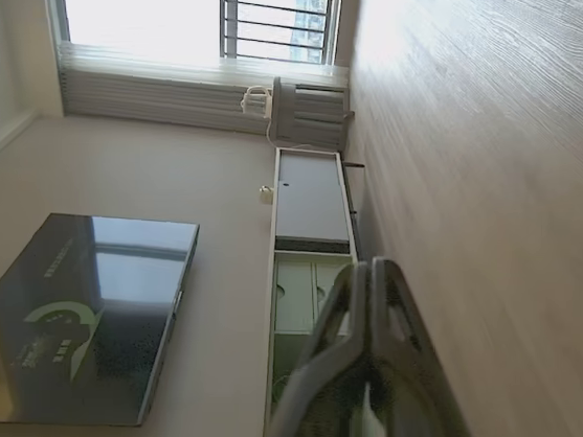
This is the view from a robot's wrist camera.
The camera depth at pixel [131, 122] is 403 centimeters.
When pixel [441, 131] and the wall-mounted TV located at [63, 320] are compared by distance to the camera, the closer is pixel [441, 131].
From the viewpoint of this photo, the low cabinet located at [309, 236] is 212 centimeters away.
A string stretched from pixel [471, 288] to pixel [335, 173] would measure 143 centimeters.
Pixel [275, 191] is at a depth of 243 centimeters.
Out of pixel [94, 210] and pixel [335, 134], the one further from the camera is pixel [335, 134].
Measured from the camera, pixel [471, 288] is 127 centimeters away.
